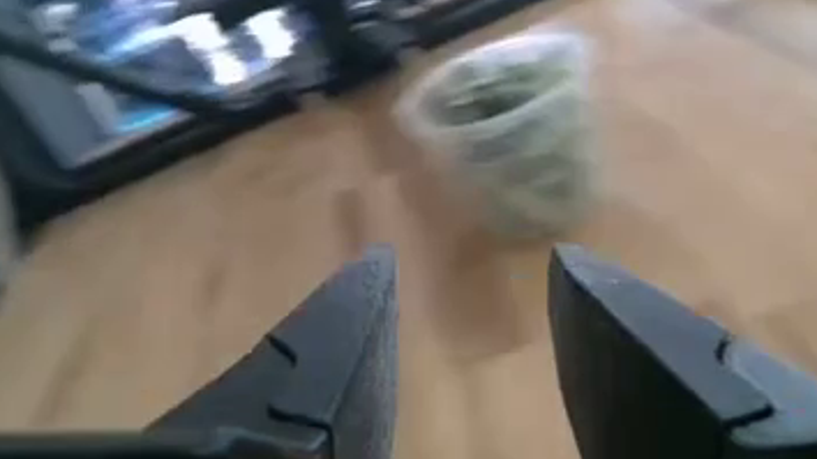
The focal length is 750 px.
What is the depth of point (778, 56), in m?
0.48
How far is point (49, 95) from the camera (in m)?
0.76
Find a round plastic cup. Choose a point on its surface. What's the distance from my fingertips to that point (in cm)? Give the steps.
Where the fingertips would meet: pixel (477, 270), depth ≈ 10.9 cm
Round plastic cup: pixel (520, 160), depth ≈ 38.3 cm
Forward = object depth - fingertip depth = 38.3 - 10.9 = 27.4 cm
Right of the fingertips ≈ 4.8 cm
Down from the fingertips ≈ -1.0 cm
Distance = √(forward² + right² + down²) = √(27.4² + 4.8² + (-1.0)²) = 27.8 cm
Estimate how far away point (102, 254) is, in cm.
63.0
